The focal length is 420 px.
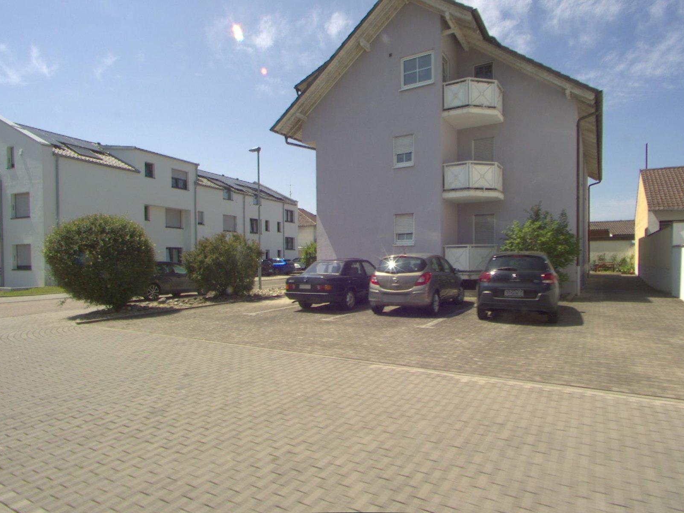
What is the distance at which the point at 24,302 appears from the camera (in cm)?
1586

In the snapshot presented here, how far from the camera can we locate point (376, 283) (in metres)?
10.3

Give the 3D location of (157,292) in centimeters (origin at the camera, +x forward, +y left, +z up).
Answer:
(1616, 696, -130)

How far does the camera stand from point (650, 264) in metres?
21.4

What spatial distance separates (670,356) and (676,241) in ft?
36.3

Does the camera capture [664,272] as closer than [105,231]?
No

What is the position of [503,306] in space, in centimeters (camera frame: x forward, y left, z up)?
(871, -341, -102)

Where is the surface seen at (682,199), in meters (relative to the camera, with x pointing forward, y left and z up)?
(21.77, -18.19, 2.96)

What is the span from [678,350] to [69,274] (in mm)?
13034

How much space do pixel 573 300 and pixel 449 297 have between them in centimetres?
507

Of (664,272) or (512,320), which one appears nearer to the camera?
(512,320)

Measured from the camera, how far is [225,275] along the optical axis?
575 inches

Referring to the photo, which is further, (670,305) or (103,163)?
(103,163)

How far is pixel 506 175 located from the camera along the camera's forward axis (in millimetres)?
15764

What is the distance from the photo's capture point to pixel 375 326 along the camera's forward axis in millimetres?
8792

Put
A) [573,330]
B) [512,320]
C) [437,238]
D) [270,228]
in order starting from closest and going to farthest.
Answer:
1. [573,330]
2. [512,320]
3. [437,238]
4. [270,228]

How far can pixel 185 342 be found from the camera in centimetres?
749

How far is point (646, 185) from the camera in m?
24.3

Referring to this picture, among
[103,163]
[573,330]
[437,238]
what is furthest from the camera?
[103,163]

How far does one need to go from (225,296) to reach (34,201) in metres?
17.1

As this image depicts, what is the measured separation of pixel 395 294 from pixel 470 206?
8.01 meters

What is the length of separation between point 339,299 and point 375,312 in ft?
3.38

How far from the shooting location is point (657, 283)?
18552 mm
